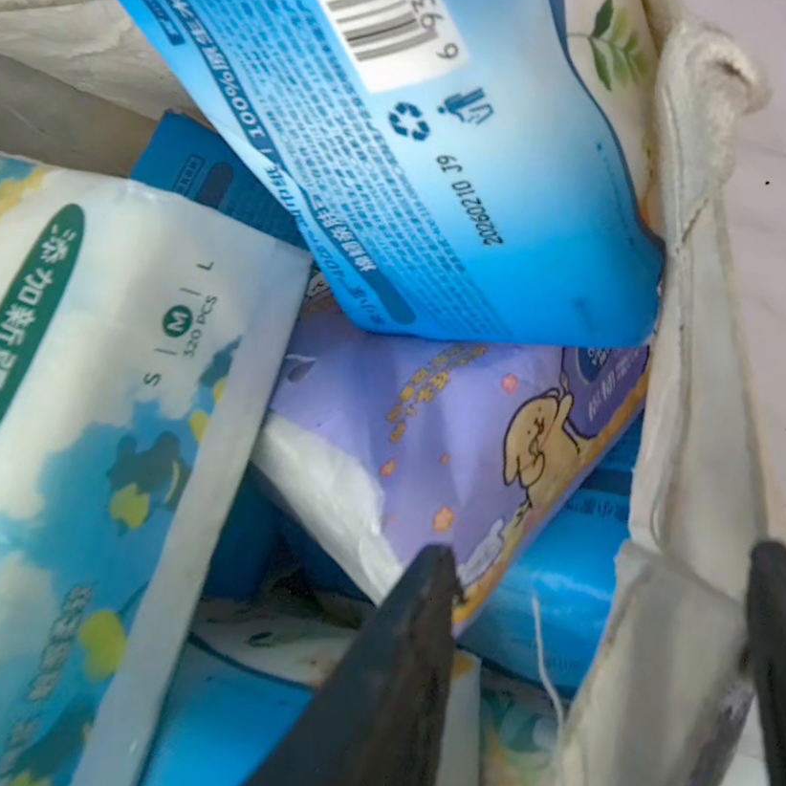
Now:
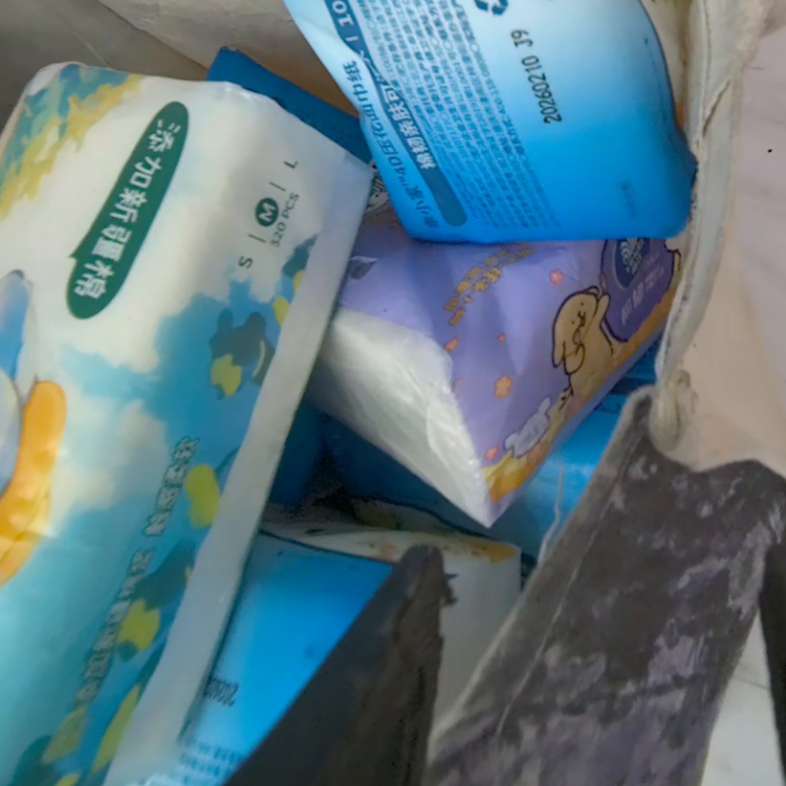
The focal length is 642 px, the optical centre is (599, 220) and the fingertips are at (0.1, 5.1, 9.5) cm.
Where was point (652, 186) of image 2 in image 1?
[611, 302]
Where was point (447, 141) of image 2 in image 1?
[380, 255]
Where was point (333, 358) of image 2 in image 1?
[265, 468]
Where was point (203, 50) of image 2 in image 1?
[151, 110]
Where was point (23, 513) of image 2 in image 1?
out of view
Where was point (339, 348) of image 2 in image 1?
[271, 459]
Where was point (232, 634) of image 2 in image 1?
[147, 784]
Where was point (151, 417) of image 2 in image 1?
[34, 567]
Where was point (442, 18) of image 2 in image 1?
[358, 140]
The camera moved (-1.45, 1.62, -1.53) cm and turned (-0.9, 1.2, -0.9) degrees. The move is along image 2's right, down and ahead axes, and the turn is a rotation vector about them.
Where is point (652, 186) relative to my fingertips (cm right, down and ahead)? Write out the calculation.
Match in image 1: (611, 302)
Lens distortion: small, but non-square pixels can throw off triangulation
Depth by eye ≈ 14.8 cm
Right of the camera = (x - centre x) × depth / focal length = (652 - 599) × 14.8 / 642 = 1.2 cm
Down from the camera = (y - centre y) × depth / focal length = (186 - 220) × 14.8 / 642 = -0.8 cm
Offset = (right, down, depth) - fingertips = (1.2, -0.8, 14.8) - (0.1, 5.1, 9.5) = (1.1, -5.9, 5.3) cm
Between the fingers? no
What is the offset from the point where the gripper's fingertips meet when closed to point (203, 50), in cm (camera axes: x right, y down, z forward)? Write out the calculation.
Match in image 1: (151, 110)
Lens distortion: small
Without the rotation = (151, 110) rotated by (0.9, -1.2, 0.9) degrees = (131, 91)
Disparity in x = 131 - 203 = -72 px
Pixels from centre = 131 - 599 = -468 px
Depth = (focal length × move right - pixels from centre × move ahead) / disparity = (642 × (-1.45) - (-468) × (-1.53)) / (-72) = (-930.9 - 716.04) / (-72) = -1646.94 / (-72) = 22.9 cm
Right of the camera ≈ -14.1 cm
Down from the camera ≈ -5.6 cm
Offset = (right, down, depth) - fingertips = (-14.1, -5.6, 22.9) - (0.1, 5.1, 9.5) = (-14.2, -10.7, 13.4) cm
Between the fingers? no
